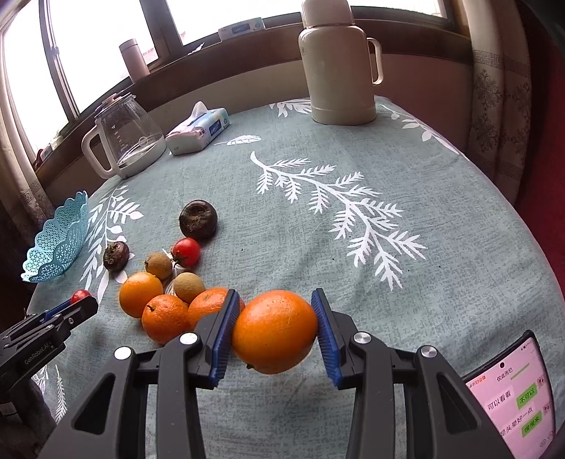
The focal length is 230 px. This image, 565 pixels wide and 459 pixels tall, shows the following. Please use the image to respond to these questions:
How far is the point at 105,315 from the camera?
0.585ft

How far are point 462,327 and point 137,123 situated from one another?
0.635 meters

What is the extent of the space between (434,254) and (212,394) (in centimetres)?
19.0

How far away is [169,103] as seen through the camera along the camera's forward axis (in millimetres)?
554

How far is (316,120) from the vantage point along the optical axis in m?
0.389

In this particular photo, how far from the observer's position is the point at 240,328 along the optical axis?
87 millimetres

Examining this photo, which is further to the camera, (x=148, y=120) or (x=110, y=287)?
(x=148, y=120)

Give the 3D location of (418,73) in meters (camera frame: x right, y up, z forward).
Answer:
(0.432, 0.495, 0.495)

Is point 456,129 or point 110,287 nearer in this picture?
point 110,287

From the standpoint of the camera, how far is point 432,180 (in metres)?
0.210

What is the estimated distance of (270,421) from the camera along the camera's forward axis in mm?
96

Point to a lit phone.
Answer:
[514,399]

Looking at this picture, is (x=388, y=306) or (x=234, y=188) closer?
(x=388, y=306)

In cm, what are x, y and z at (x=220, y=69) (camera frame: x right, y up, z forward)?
(-16.8, 45.2, 50.6)

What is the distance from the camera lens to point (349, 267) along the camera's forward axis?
0.165 meters

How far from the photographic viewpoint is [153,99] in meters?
0.540

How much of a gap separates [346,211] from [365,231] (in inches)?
1.31

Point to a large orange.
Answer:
(275, 331)

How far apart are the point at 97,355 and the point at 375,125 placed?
48.1 cm
